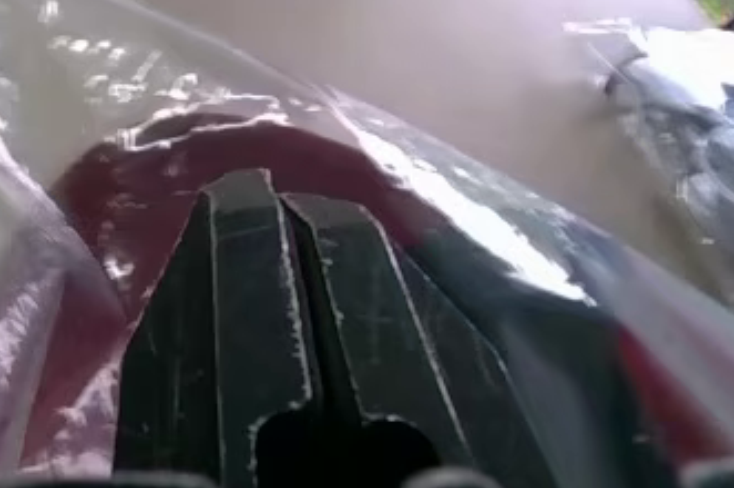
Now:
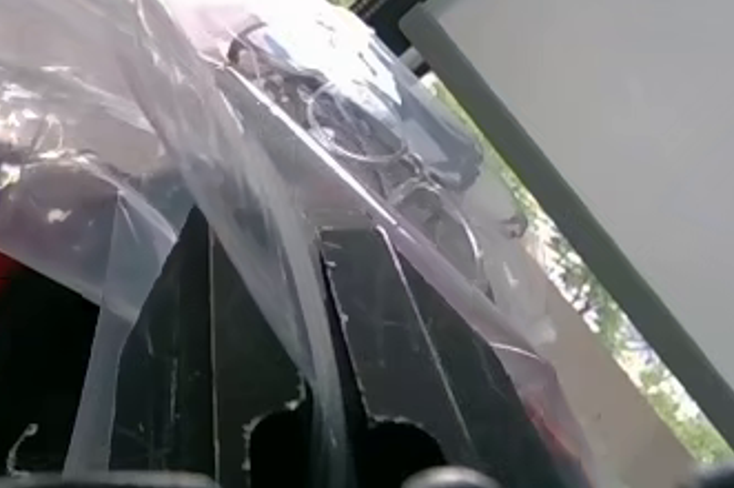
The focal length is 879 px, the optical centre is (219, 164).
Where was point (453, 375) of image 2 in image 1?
on the gripper
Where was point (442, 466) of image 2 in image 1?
on the gripper
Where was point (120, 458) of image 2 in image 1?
on the gripper
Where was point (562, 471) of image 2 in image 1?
on the gripper
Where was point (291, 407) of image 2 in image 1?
on the gripper
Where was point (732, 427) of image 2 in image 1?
out of view
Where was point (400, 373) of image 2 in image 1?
on the gripper
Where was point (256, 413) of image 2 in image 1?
on the gripper
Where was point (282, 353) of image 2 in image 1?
on the gripper
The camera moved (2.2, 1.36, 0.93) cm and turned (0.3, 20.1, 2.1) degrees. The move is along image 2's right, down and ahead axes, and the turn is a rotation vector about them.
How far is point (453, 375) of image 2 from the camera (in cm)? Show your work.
Match in image 1: it moves with the camera, so can't triangulate
Estimated depth ≈ 7.0 cm
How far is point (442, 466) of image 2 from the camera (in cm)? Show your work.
Match in image 1: it moves with the camera, so can't triangulate
Estimated depth ≈ 6.8 cm
